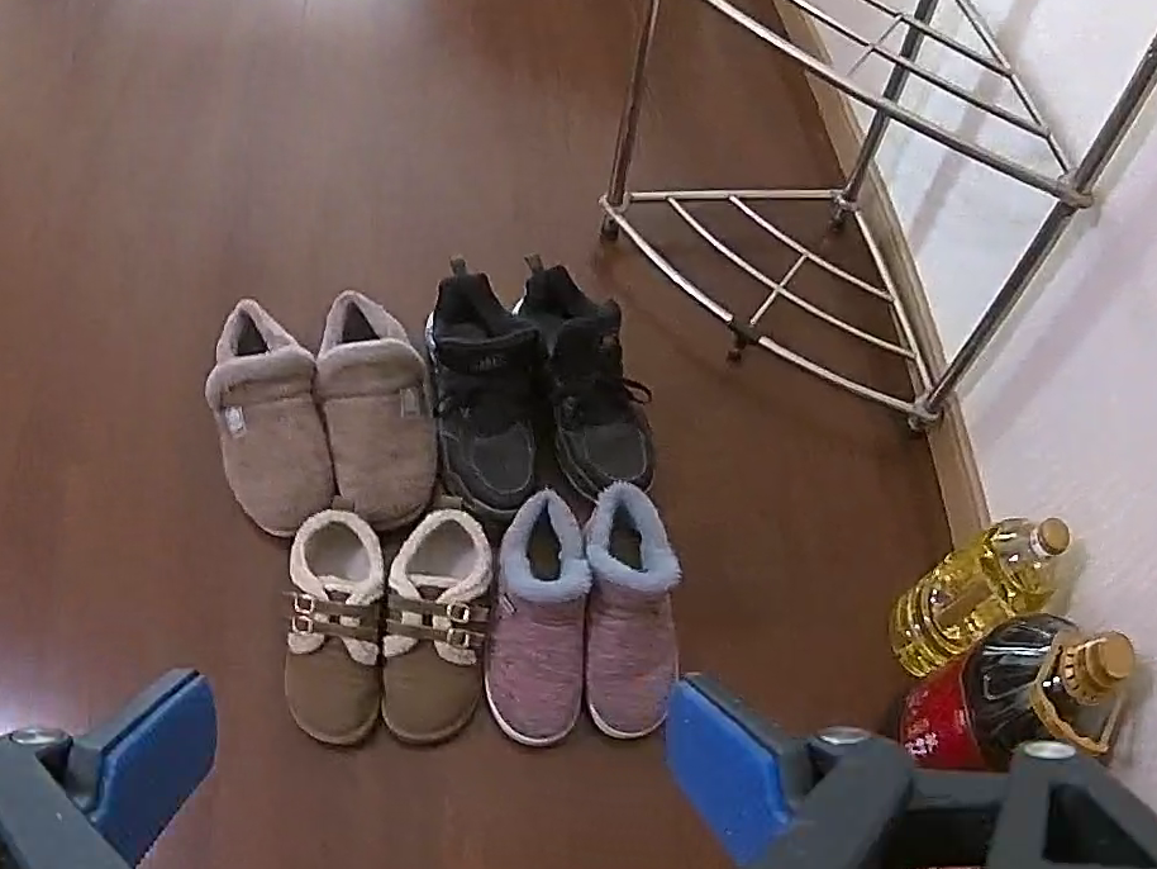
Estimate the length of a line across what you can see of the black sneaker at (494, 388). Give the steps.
True size ≈ 10.5 cm
Opposite edges: (436, 388), (536, 388)
Size in the image = 536 − 436 = 100 px
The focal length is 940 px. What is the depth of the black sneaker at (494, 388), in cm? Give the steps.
Distance from the camera = focal length × true size ÷ size in the image = 940 × 10.5 ÷ 100 = 98.7 cm
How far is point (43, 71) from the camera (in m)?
1.30
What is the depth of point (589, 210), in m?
1.19
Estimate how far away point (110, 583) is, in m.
0.93
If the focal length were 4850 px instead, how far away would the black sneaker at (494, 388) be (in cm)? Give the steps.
Distance from the camera = focal length × true size ÷ size in the image = 4850 × 10.5 ÷ 100 = 509.2 cm
